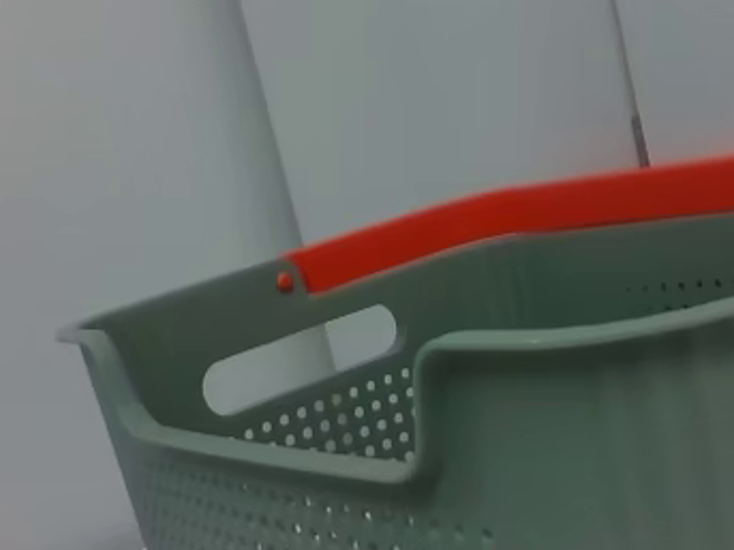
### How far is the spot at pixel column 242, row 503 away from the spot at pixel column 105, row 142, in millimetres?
Roughly 514 millimetres

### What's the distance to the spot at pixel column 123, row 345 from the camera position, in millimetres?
Roughly 561 millimetres

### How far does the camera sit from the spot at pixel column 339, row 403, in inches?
Roughly 24.7 inches

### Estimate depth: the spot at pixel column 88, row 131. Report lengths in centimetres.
Roughly 88.6 centimetres

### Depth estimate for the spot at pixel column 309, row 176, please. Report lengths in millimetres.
Roughly 885 millimetres

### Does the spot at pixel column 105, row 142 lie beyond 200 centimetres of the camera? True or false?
False

